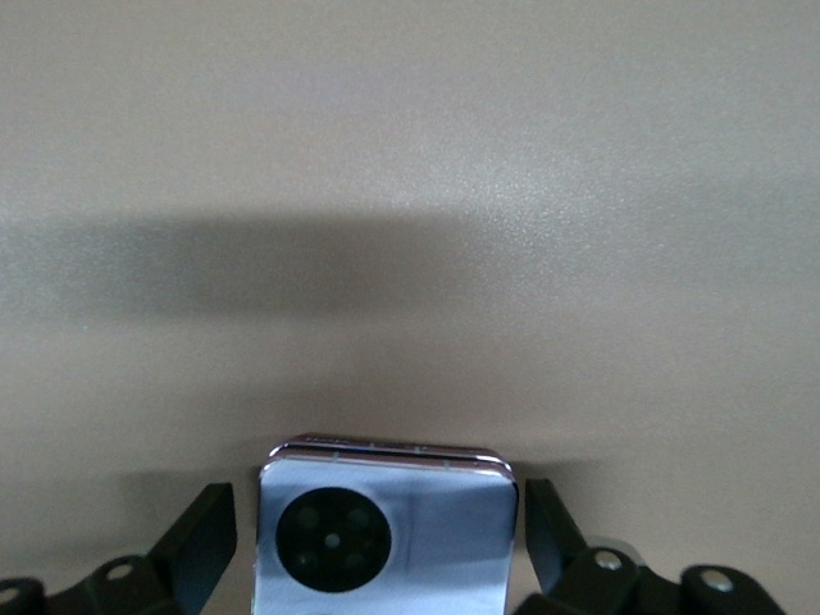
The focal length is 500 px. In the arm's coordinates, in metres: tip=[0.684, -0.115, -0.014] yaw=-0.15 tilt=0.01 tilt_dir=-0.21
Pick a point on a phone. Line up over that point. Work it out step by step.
Phone: at (372, 528)
Spot straight below the gripper: (380, 489)
Offset right in the image ≈ -0.001 m
Offset up in the image ≈ 0.001 m
Image right, in the arm's axes = (cos(yaw), sin(yaw)) = (cos(-0.15), sin(-0.15)) = (0.989, -0.149)
Image up, in the arm's axes = (-sin(yaw), cos(yaw)) = (0.149, 0.989)
Move = offset right · image right + offset up · image up = -0.001 · (0.989, -0.149) + 0.001 · (0.149, 0.989) = (-0.001, 0.001) m
Target = tip + move = (0.684, -0.115) + (-0.001, 0.001) = (0.683, -0.114) m
Length of the move = √((-0.001)² + 0.001²) = 0.001 m
Lined up before the move (within 0.02 m)? 0.001 < 0.02, so yes
